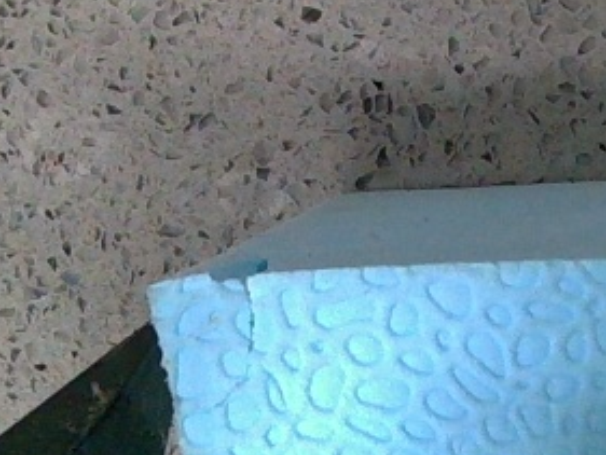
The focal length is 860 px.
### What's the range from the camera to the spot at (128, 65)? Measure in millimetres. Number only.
145

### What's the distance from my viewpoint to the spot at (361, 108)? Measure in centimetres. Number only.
13.4

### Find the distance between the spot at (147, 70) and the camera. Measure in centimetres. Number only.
14.5

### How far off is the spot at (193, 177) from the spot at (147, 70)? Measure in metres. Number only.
0.019

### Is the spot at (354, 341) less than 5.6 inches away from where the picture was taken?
Yes.

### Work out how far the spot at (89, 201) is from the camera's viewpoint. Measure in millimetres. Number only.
151

